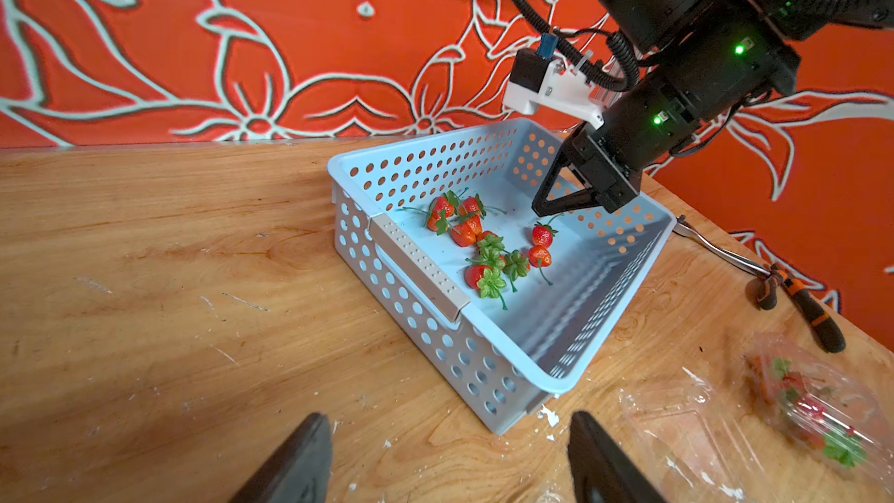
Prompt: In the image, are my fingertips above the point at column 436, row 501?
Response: yep

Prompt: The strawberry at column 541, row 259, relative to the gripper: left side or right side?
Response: right

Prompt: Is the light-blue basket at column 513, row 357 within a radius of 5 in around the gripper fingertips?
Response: yep

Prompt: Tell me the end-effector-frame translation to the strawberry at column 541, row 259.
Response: 3.8 in right, then 3.8 in down, then 9.7 in forward

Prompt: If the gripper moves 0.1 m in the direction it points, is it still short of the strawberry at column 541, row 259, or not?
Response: yep

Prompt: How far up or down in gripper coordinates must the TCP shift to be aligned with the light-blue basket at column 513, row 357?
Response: 1.7 in down

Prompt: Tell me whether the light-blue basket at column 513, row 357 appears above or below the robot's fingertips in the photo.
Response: above

